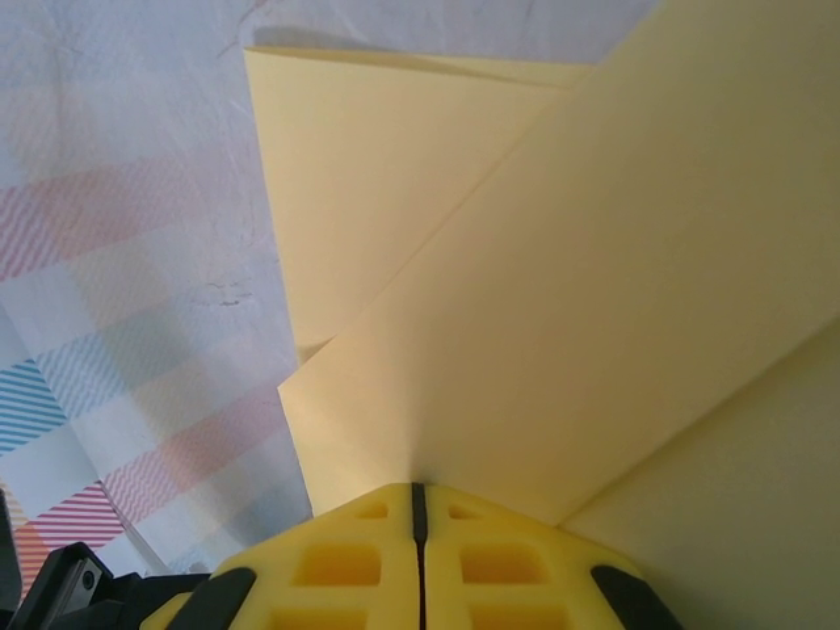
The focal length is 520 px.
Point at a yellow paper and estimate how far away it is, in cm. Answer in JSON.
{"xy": [646, 255], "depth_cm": 4.7}
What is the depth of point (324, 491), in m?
0.124
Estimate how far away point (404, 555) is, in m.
0.065
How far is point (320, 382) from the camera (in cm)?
10.4
